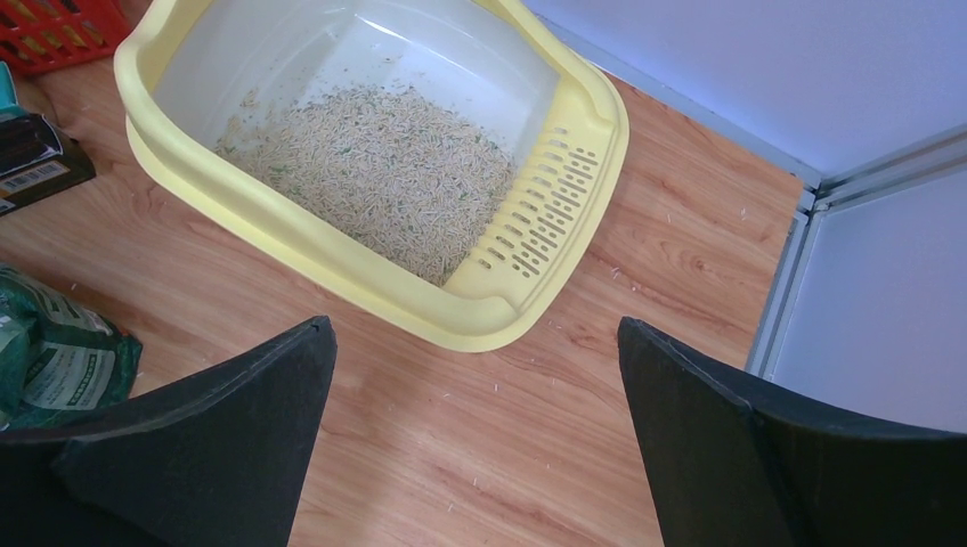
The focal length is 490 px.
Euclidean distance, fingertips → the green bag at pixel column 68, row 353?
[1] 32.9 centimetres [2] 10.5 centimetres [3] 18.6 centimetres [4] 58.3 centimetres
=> 1
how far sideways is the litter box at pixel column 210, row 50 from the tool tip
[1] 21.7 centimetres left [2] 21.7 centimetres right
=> 1
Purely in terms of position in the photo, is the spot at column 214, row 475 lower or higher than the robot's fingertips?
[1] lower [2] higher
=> 1
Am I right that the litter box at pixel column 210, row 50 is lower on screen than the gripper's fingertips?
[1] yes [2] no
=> 2
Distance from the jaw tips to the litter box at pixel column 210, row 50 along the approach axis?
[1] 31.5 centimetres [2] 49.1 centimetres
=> 1
